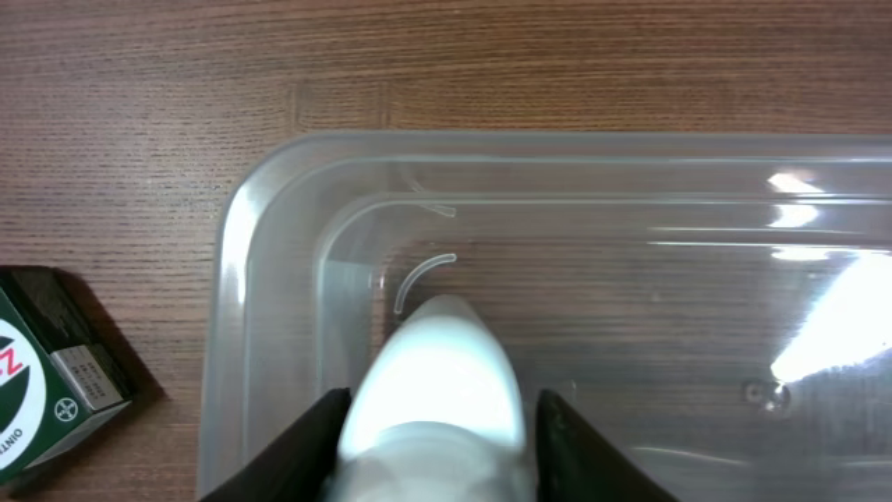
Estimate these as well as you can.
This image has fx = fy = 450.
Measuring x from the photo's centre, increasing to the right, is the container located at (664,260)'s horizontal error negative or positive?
positive
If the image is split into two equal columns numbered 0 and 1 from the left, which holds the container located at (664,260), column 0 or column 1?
column 1
